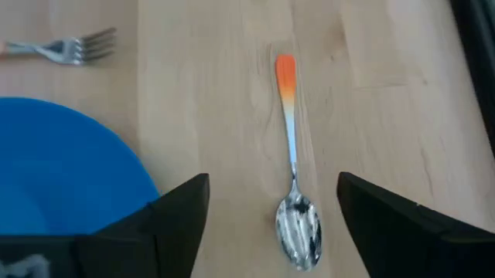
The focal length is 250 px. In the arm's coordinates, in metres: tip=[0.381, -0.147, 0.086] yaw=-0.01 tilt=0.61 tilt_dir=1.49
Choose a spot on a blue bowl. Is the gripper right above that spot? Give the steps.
Blue bowl: pixel (76, 182)
Spot straight below the gripper: (255, 191)
Offset right in the image ≈ -0.136 m
Offset up in the image ≈ 0.005 m
Image right, in the arm's axes = (cos(yaw), sin(yaw)) = (cos(-0.01), sin(-0.01)) = (1.000, -0.010)
Image up, in the arm's axes = (-sin(yaw), cos(yaw)) = (0.010, 1.000)
Move = offset right · image right + offset up · image up = -0.136 · (1.000, -0.010) + 0.005 · (0.010, 1.000) = (-0.136, 0.006) m
Target = tip + move = (0.381, -0.147) + (-0.136, 0.006) = (0.245, -0.141) m
Length of the move = √((-0.136)² + 0.006²) = 0.136 m
Lined up (within 0.02 m)? 0.136 ≥ 0.02, so no
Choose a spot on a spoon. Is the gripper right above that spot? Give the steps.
Spoon: pixel (298, 221)
Spot straight below the gripper: (255, 191)
Offset right in the image ≈ 0.031 m
Offset up in the image ≈ -0.023 m
Image right, in the arm's axes = (cos(yaw), sin(yaw)) = (cos(-0.01), sin(-0.01)) = (1.000, -0.010)
Image up, in the arm's axes = (-sin(yaw), cos(yaw)) = (0.010, 1.000)
Move = offset right · image right + offset up · image up = 0.031 · (1.000, -0.010) + (-0.023) · (0.010, 1.000) = (0.031, -0.023) m
Target = tip + move = (0.381, -0.147) + (0.031, -0.023) = (0.412, -0.170) m
Length of the move = √(0.031² + (-0.023)²) = 0.039 m
Lined up (within 0.02 m)? 0.039 ≥ 0.02, so no
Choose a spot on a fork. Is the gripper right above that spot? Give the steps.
Fork: pixel (76, 51)
Spot straight below the gripper: (255, 191)
Offset right in the image ≈ -0.159 m
Offset up in the image ≈ 0.118 m
Image right, in the arm's axes = (cos(yaw), sin(yaw)) = (cos(-0.01), sin(-0.01)) = (1.000, -0.010)
Image up, in the arm's axes = (-sin(yaw), cos(yaw)) = (0.010, 1.000)
Move = offset right · image right + offset up · image up = -0.159 · (1.000, -0.010) + 0.118 · (0.010, 1.000) = (-0.158, 0.120) m
Target = tip + move = (0.381, -0.147) + (-0.158, 0.120) = (0.223, -0.027) m
Length of the move = √((-0.158)² + 0.120²) = 0.198 m
Lined up (within 0.02 m)? 0.198 ≥ 0.02, so no
